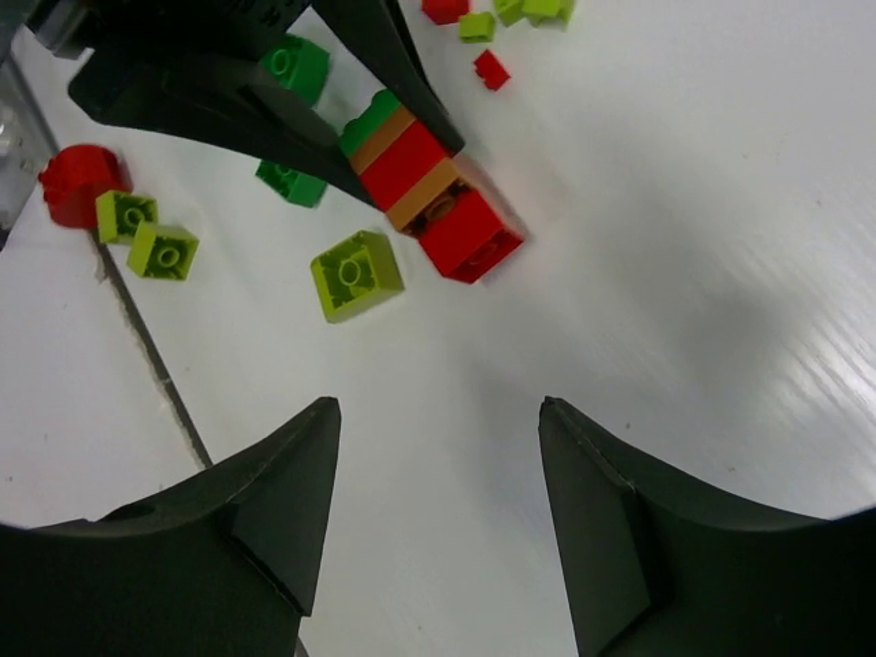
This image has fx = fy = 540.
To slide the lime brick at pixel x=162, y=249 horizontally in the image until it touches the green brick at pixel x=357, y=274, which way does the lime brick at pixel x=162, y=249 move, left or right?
Right
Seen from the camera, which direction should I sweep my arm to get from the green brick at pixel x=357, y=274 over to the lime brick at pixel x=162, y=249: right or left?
Left
